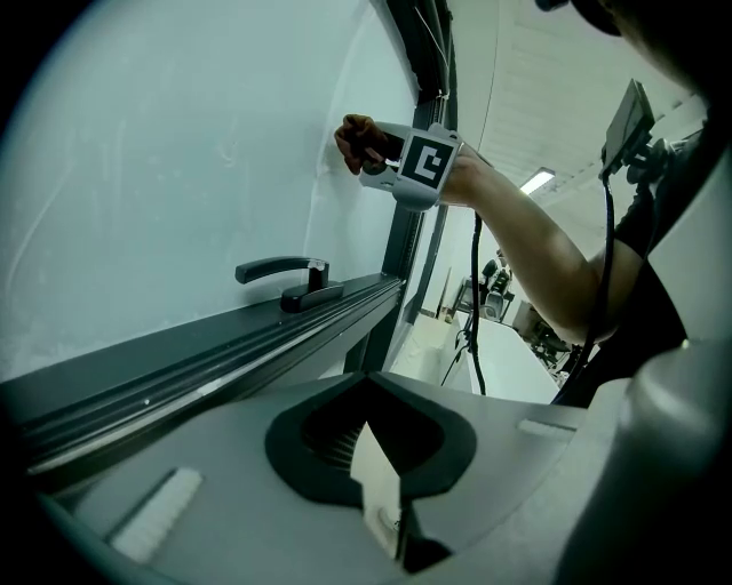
Measured in 3D, the distance from pixel (458,215) to the black handle at pixel (281,264) is 341 cm.
The camera sees the black handle at pixel (281,264) at a depth of 17 cm.
Pixel (288,209) and pixel (407,336) differ in depth, and the closer of them is pixel (288,209).
Looking through the camera, pixel (415,359) is about 193 cm away.
From the camera's viewpoint, the farther of pixel (211,213) and pixel (486,154) is pixel (486,154).
